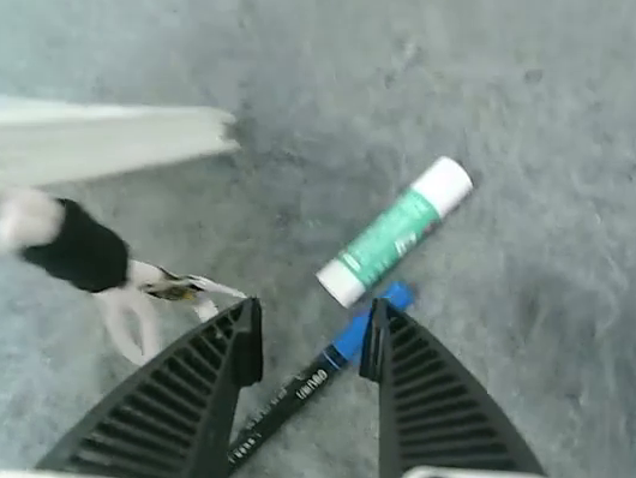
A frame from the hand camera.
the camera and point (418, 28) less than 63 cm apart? yes
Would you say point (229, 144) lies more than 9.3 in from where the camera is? yes
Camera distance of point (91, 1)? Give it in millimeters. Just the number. 373
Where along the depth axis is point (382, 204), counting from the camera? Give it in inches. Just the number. 10.3
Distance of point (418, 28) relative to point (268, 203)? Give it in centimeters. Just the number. 13.1
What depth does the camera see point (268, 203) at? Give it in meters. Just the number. 0.276
